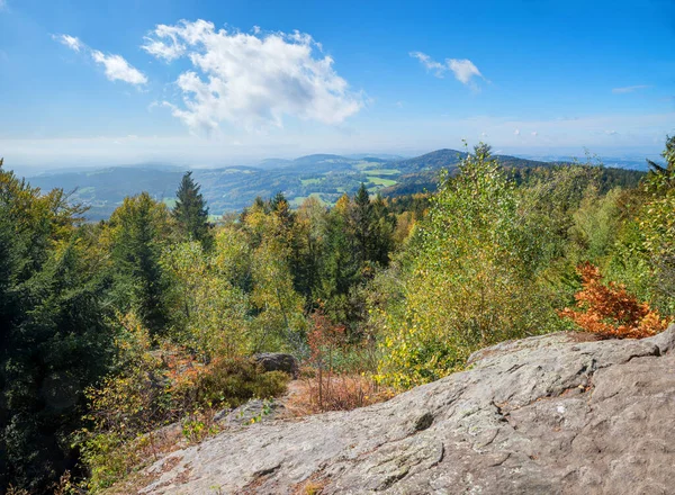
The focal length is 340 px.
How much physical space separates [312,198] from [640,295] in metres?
68.2

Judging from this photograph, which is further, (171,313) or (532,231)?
(171,313)

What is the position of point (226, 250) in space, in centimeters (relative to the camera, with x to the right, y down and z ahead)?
(-1063, 27, 3244)

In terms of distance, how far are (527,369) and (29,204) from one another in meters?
35.8

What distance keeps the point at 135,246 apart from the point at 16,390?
53.4 feet

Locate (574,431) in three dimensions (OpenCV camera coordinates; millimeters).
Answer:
(2865, 2225, 4090)

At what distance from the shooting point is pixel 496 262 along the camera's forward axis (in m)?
10.3

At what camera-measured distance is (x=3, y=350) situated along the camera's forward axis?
41.7ft

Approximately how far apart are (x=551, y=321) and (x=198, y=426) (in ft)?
38.9

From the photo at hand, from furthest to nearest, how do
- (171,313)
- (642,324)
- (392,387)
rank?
1. (171,313)
2. (392,387)
3. (642,324)

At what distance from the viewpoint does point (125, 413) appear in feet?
37.4

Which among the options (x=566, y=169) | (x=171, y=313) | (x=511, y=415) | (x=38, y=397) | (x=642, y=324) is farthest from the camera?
(x=566, y=169)

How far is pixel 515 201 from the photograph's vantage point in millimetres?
11031

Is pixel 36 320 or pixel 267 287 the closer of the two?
pixel 36 320

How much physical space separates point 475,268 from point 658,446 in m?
7.07

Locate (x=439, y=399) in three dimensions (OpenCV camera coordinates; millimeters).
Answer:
(1844, 2760, 6121)

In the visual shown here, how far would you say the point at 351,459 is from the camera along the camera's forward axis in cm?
513

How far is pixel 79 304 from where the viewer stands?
50.8 ft

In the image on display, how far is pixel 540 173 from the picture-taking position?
36688mm

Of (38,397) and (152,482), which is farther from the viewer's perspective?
(38,397)

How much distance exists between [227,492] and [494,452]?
13.9ft

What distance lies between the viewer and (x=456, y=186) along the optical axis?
11.8 metres

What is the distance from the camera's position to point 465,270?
10.6 meters
